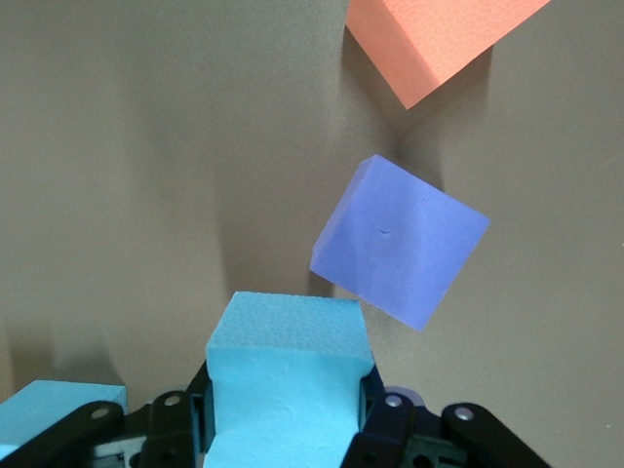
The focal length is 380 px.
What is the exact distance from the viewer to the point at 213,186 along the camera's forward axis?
22.7cm

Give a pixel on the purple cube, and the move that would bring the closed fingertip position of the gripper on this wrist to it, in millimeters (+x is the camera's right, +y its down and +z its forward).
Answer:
[400, 243], offset (49, -60, 6)

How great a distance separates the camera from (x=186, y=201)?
0.23m

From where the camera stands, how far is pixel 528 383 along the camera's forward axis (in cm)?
24.3

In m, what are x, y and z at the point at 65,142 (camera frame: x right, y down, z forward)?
(-0.149, -0.057, 0.224)

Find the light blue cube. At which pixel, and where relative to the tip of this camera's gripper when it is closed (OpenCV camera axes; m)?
(288, 380), offset (0.001, -0.013, -0.033)

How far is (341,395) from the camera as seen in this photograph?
132mm

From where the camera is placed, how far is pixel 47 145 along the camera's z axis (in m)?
0.22

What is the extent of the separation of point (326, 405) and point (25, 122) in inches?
9.23

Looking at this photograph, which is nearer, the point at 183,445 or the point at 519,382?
the point at 183,445

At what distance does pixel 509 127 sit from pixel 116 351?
0.28m

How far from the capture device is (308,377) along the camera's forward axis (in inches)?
5.17

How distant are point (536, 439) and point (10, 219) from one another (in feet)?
1.20

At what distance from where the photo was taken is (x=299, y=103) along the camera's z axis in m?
0.22

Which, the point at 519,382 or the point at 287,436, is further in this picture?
the point at 519,382

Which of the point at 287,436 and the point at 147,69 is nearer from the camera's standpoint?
the point at 287,436

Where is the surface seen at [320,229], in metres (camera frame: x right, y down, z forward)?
(0.003, -0.005, 0.230)

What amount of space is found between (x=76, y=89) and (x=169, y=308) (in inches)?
5.56

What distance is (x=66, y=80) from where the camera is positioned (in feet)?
0.72
